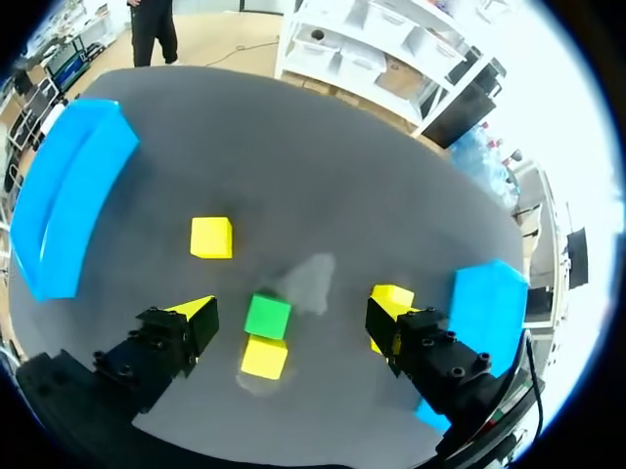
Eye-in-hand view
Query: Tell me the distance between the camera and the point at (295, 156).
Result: Around 21.1 cm.
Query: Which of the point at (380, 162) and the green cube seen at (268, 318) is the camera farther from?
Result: The point at (380, 162).
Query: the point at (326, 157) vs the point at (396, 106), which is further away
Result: The point at (396, 106).
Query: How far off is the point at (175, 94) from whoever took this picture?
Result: Around 20.7 cm.
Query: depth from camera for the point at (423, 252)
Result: Around 21.1 cm.
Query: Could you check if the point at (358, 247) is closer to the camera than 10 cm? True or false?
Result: False.
